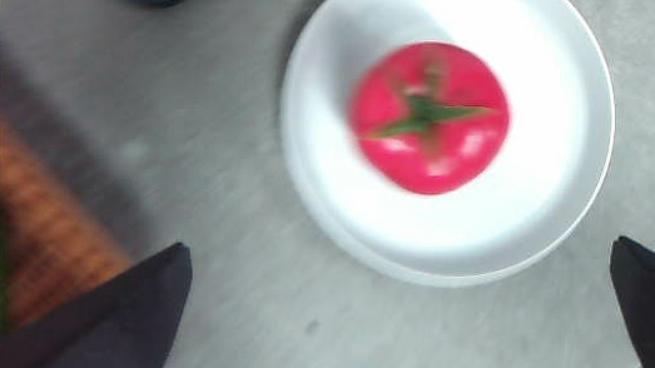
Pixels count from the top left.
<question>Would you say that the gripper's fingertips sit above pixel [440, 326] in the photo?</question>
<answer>Yes</answer>
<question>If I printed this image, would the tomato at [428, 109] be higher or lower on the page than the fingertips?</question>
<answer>Higher</answer>
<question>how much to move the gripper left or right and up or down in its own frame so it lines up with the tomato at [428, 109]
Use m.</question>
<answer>0.011 metres to the right; 0.022 metres down</answer>
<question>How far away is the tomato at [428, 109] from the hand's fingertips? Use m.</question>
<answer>Approximately 0.160 metres</answer>
